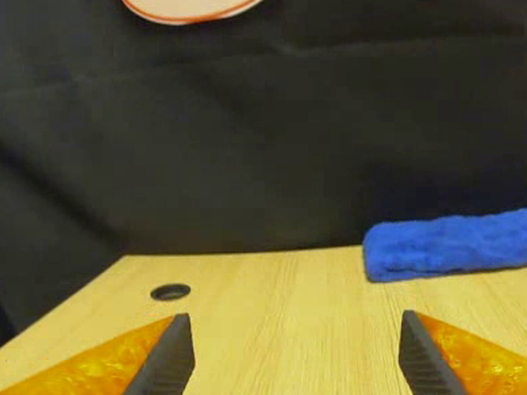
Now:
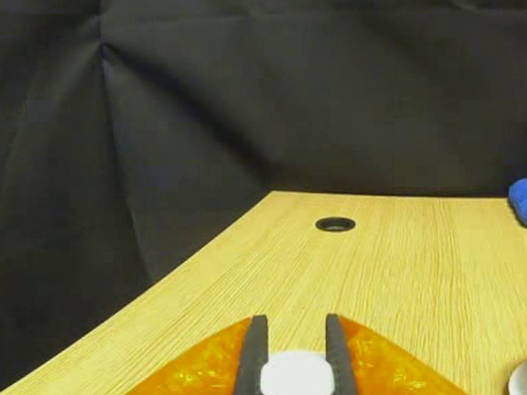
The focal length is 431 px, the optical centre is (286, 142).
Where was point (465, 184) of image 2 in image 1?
[318, 235]
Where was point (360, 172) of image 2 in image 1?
[207, 232]
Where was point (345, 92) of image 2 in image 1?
[171, 152]
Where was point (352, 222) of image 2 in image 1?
[188, 288]
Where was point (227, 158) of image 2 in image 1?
[74, 228]
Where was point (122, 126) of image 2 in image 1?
out of view
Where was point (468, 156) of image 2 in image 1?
[311, 205]
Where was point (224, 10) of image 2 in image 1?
[47, 76]
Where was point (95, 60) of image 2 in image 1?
out of view
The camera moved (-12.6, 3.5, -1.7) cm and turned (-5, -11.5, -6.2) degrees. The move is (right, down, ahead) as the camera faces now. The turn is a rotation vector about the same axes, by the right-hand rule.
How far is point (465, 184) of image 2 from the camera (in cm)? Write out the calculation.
Match in image 1: (318, 235)
Lens distortion: too large to triangulate
Estimated depth ≈ 62.4 cm
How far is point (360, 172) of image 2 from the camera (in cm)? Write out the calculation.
Match in image 1: (207, 232)
Lens distortion: too large to triangulate
Estimated depth ≈ 66.4 cm
